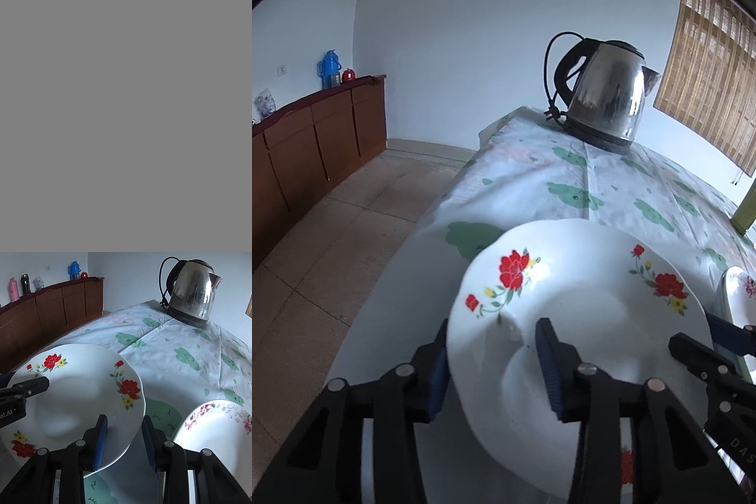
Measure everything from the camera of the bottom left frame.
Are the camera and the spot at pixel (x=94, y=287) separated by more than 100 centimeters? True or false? True.
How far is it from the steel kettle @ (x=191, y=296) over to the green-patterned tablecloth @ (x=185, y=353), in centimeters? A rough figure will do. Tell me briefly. The Euclidean distance from the steel kettle @ (x=191, y=296) to the green-patterned tablecloth @ (x=185, y=353) measures 25 centimeters.
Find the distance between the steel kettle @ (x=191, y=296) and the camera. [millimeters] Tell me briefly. The steel kettle @ (x=191, y=296) is at a depth of 322 millimeters.
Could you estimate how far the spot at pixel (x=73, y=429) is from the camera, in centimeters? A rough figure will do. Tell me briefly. Relative to the camera, the spot at pixel (x=73, y=429) sits at a depth of 13 centimeters.
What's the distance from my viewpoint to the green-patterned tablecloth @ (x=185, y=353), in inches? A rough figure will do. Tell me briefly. The camera is separated from the green-patterned tablecloth @ (x=185, y=353) by 10 inches.
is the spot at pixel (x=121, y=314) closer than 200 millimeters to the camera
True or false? False.
